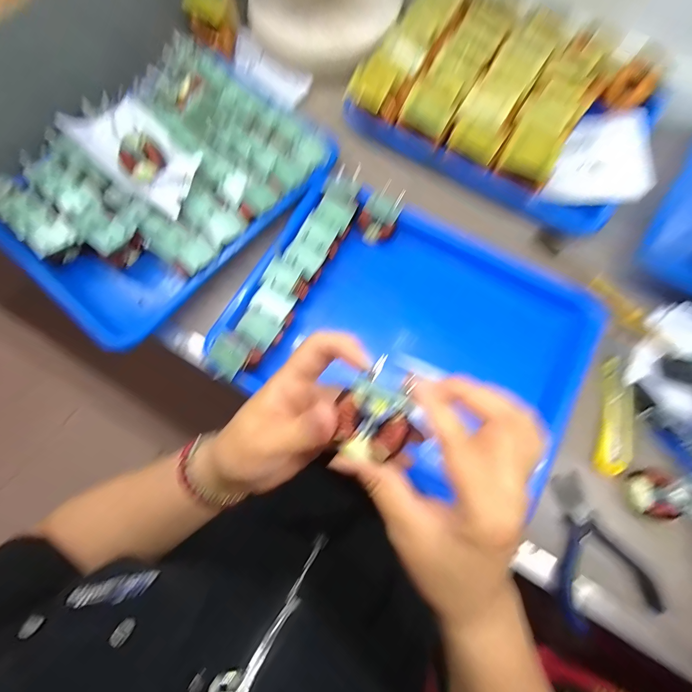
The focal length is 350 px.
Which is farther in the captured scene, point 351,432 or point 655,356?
point 655,356

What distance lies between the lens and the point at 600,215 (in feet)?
1.252

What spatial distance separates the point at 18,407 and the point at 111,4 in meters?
1.302

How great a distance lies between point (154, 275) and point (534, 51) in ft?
1.645

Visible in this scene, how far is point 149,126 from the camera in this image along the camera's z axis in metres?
0.339

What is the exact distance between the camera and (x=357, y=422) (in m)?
0.185

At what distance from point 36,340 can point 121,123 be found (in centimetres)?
116.0

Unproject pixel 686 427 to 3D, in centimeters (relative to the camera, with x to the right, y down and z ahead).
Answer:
(31.5, 7.6, 32.4)

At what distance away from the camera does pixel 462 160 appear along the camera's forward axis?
1.286 feet

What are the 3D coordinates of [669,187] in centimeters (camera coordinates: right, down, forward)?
(33.9, -16.6, 36.6)

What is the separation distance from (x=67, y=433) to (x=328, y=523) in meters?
1.259

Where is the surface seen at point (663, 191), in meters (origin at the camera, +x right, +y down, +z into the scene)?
(0.334, -0.162, 0.367)

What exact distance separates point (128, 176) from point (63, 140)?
0.095 m

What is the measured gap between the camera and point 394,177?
38.7 centimetres

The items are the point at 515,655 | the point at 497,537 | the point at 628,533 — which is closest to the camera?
the point at 497,537

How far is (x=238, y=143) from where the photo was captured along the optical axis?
0.376 metres

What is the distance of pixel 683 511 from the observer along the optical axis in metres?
0.299

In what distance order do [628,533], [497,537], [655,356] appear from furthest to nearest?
[655,356]
[628,533]
[497,537]

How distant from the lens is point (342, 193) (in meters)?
0.366

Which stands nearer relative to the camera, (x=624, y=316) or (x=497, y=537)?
(x=497, y=537)

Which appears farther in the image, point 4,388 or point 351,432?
point 4,388

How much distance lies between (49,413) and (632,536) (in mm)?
1571

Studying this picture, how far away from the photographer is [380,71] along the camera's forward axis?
36.2 centimetres
